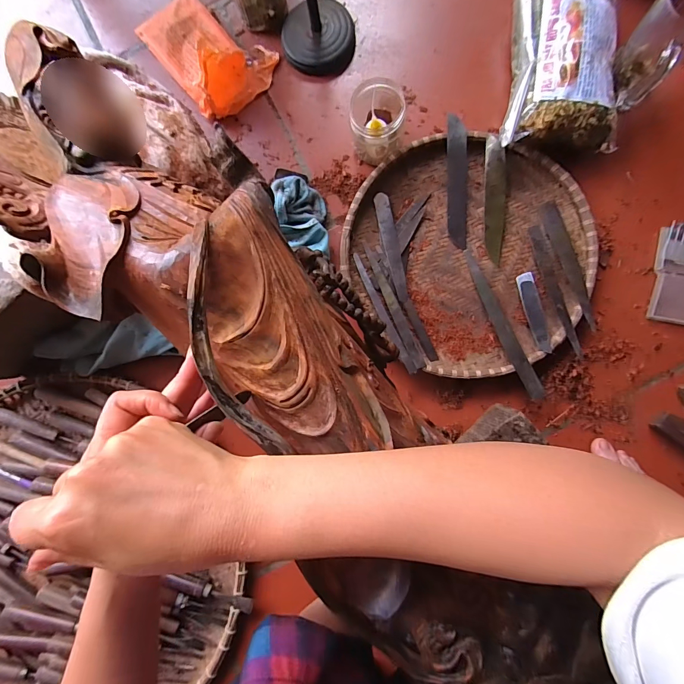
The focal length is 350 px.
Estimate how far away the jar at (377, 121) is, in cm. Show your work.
Edges: (376, 77), (376, 166)
True span ≈ 12.1 cm
Span in pixels = 166 − 77 = 89 px
Depth = focal length × true span ÷ span in pixels = 350 × 12.1 ÷ 89 = 47.6 cm
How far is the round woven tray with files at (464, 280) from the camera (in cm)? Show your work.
Edges: (455, 117), (455, 379)
True span ≈ 36.9 cm
Span in pixels = 379 − 117 = 262 px
Depth = focal length × true span ÷ span in pixels = 350 × 36.9 ÷ 262 = 49.3 cm
